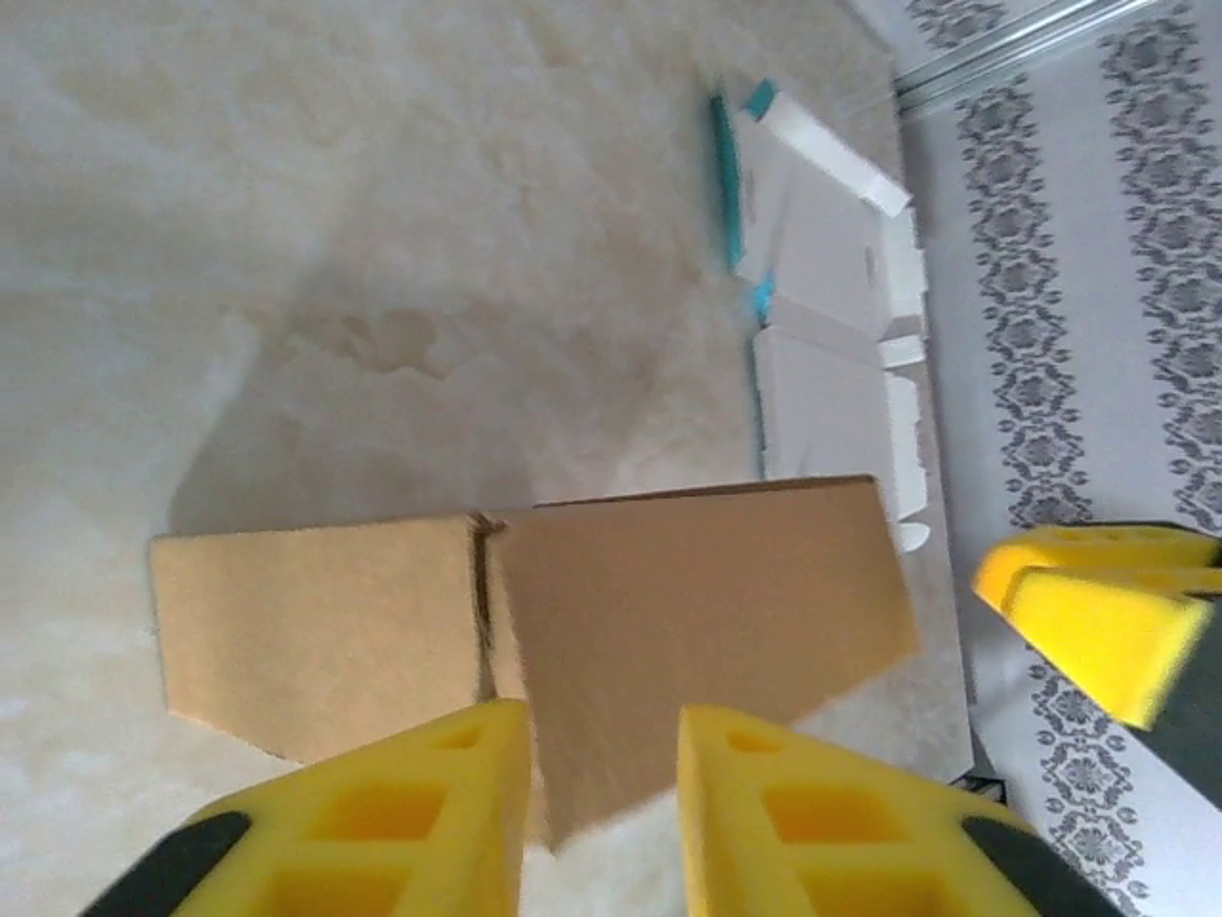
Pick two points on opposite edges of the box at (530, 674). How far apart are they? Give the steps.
Actual size ≈ 21.2 cm
Edge pixels: (172, 708), (917, 638)
Size in the image = √((917 − 172)² + (708 − 638)²) = 748 px
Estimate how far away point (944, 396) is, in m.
0.787
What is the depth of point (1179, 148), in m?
0.669
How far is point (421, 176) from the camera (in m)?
0.308
